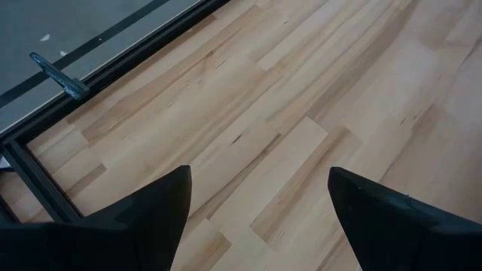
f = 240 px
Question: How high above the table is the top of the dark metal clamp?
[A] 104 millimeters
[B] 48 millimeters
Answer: B

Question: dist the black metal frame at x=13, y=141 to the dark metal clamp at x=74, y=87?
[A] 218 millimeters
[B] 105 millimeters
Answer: B

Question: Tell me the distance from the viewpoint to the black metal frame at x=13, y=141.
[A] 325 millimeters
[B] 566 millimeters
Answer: A

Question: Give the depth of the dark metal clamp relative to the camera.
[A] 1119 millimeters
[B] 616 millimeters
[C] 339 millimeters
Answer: C

